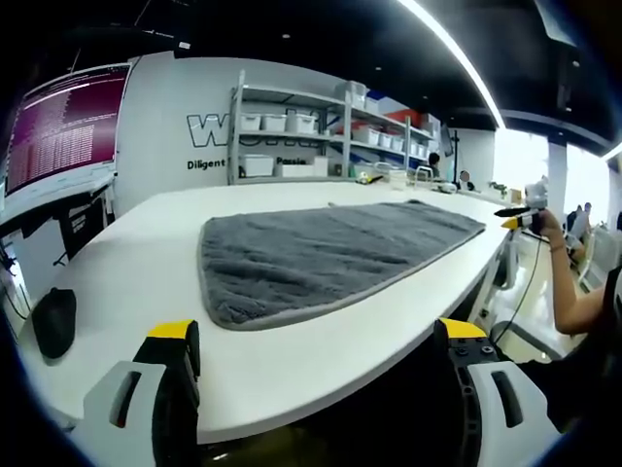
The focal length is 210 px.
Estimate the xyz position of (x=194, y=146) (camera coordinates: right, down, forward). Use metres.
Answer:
(-1.567, -1.116, 2.199)

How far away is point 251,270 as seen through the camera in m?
0.206

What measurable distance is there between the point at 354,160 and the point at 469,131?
4.400 metres

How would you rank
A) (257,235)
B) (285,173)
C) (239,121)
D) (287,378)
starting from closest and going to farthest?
1. (287,378)
2. (257,235)
3. (239,121)
4. (285,173)

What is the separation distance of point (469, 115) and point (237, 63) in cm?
537.9

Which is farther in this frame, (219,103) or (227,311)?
(219,103)

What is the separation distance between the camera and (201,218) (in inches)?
16.69

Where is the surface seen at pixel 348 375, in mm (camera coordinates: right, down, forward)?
(21, 88, 104)

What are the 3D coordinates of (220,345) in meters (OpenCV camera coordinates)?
(-0.067, 0.080, 0.119)

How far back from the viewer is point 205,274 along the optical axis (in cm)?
19.4

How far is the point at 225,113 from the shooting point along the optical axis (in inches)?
89.43

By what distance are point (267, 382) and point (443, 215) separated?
23.85 inches

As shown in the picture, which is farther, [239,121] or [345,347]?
[239,121]

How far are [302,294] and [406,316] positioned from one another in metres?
0.095

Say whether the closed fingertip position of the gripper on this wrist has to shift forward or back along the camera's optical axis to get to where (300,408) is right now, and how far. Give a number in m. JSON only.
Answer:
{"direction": "back", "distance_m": 0.043}

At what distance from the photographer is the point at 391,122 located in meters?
3.130

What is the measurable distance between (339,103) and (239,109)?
1.395 metres

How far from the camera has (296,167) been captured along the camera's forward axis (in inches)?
103.60

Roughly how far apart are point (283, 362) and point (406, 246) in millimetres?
256

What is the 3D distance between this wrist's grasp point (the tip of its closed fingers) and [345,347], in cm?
3.9

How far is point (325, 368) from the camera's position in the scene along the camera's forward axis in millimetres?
110

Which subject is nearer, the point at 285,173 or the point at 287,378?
the point at 287,378

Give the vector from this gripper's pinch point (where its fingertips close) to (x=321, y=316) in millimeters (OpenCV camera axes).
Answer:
(8, 19, 36)

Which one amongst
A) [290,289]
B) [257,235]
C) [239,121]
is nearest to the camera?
[290,289]

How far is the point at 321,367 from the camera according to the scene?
111mm

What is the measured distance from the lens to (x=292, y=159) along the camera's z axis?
2993 mm

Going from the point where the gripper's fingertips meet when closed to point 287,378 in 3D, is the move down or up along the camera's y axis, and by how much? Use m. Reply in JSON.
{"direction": "down", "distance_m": 0.038}
